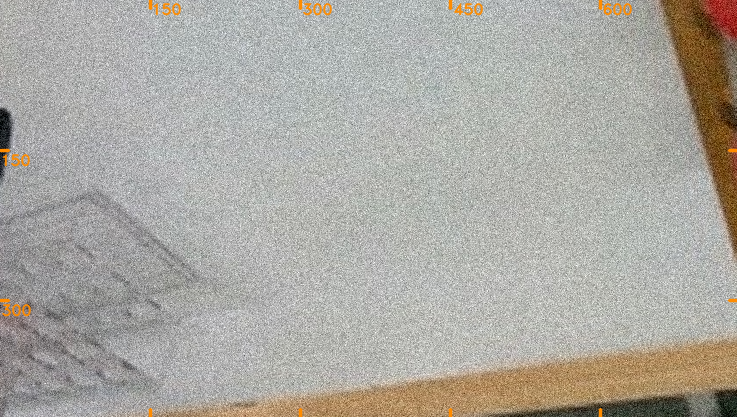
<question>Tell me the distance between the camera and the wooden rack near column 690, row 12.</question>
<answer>Roughly 16.0 centimetres</answer>
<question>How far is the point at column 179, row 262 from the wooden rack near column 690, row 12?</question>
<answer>Roughly 32.6 centimetres</answer>
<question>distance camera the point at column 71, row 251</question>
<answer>Roughly 37.8 centimetres</answer>
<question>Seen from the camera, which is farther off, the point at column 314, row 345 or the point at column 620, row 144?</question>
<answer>The point at column 314, row 345</answer>
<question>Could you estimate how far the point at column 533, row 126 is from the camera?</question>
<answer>Roughly 30.6 centimetres</answer>
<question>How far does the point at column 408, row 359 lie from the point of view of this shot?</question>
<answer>Roughly 47.0 centimetres</answer>
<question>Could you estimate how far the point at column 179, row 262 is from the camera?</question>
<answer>Roughly 42.7 centimetres</answer>
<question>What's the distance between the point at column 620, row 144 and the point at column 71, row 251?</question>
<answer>Roughly 26.0 centimetres</answer>
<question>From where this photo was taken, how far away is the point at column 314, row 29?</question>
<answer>Roughly 29.1 centimetres</answer>
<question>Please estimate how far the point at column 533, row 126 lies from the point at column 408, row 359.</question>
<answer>Roughly 21.3 centimetres</answer>
